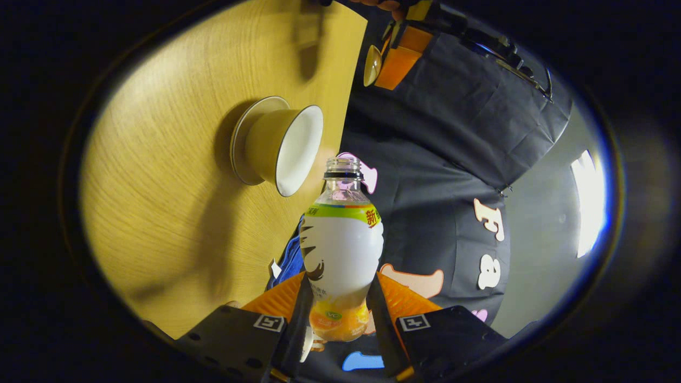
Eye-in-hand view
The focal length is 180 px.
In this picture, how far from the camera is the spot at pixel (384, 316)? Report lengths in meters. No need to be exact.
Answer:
~0.08 meters
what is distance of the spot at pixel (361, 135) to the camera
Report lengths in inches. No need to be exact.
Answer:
~35 inches
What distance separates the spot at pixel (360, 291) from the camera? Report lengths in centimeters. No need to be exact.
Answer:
~11 centimeters
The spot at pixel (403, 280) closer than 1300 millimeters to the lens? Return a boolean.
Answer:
True
